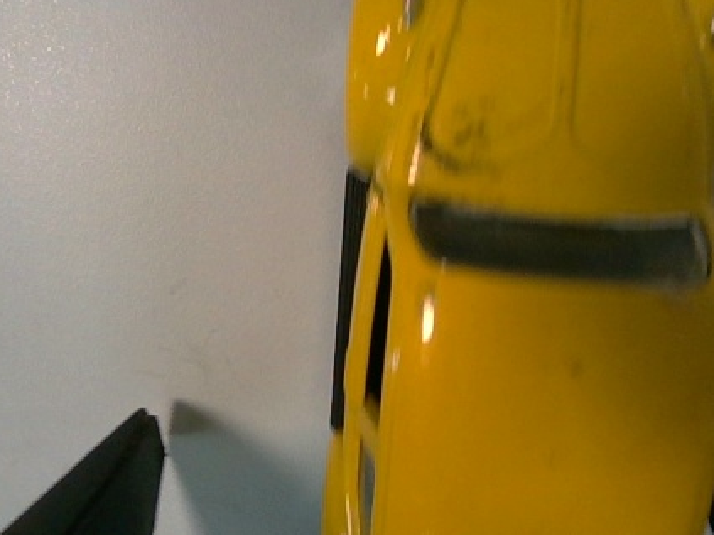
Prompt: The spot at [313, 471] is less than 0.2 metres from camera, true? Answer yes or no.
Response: yes

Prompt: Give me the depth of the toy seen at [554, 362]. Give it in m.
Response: 0.067

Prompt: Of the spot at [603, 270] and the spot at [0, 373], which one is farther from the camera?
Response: spot at [0, 373]

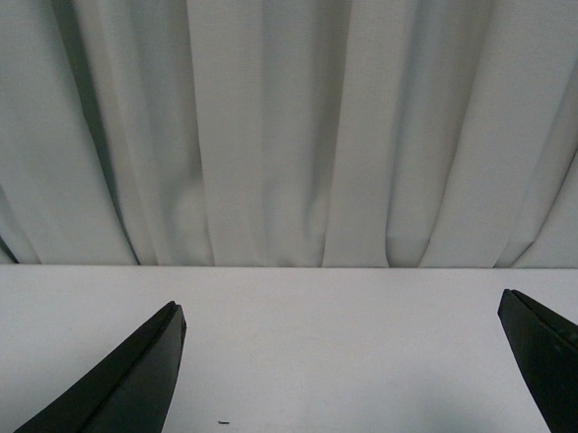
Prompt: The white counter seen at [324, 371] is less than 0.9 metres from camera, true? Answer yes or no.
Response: yes

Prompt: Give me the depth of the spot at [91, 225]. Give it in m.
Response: 0.484

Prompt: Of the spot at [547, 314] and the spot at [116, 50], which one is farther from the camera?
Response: spot at [116, 50]

